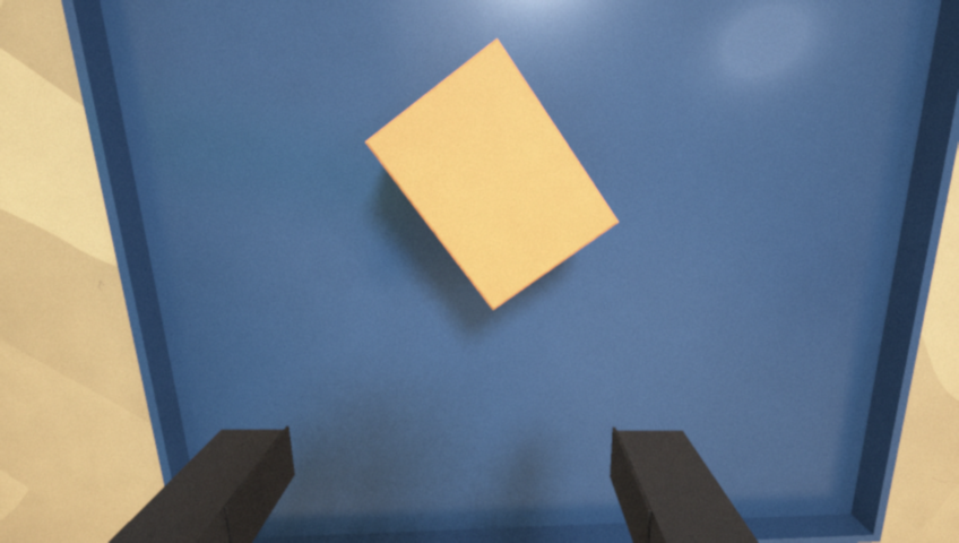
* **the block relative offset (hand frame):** Right 8 mm / up 53 mm / forward 38 mm.
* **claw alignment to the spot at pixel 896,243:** Right 151 mm / up 28 mm.
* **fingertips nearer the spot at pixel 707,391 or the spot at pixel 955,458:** The spot at pixel 707,391.
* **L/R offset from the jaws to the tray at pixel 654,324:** Right 67 mm.
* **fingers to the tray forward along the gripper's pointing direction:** 83 mm.
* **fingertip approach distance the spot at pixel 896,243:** 87 mm.
